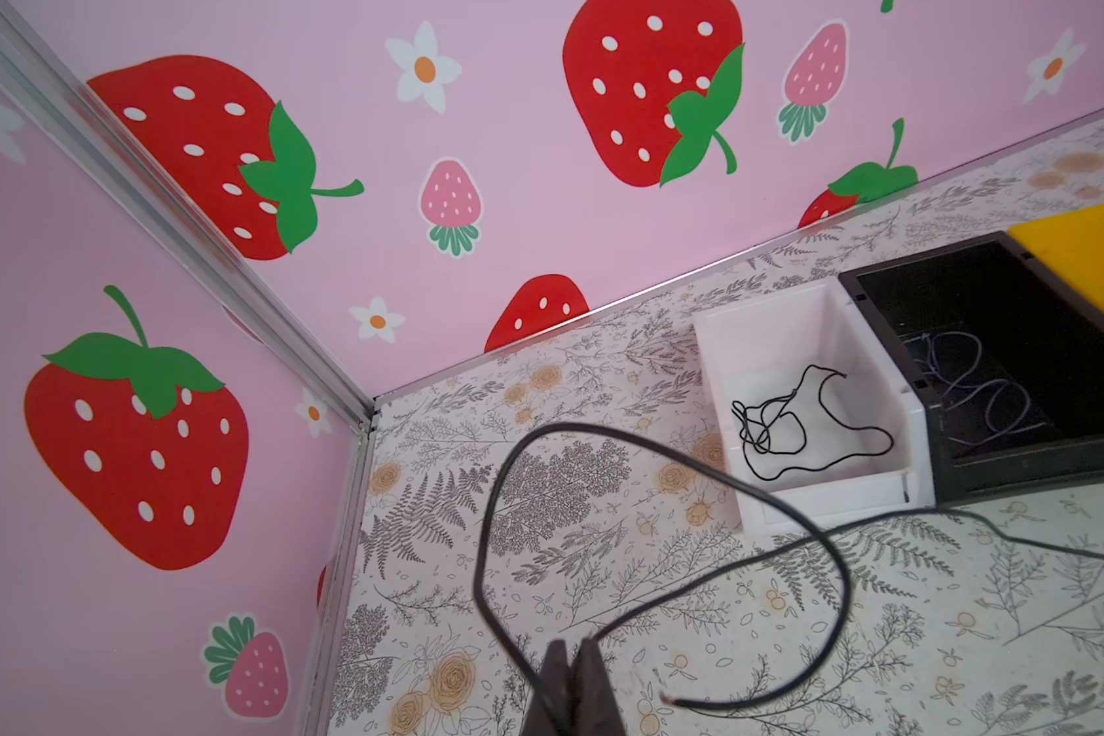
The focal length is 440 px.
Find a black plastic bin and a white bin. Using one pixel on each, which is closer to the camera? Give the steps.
Black plastic bin: at (979, 288), depth ~ 36.0 cm
White bin: at (761, 337), depth ~ 40.5 cm
Comparison: 36.0 < 40.5
Closer: black plastic bin
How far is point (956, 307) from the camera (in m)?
0.378
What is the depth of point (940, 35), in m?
0.442
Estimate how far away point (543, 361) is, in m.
0.537
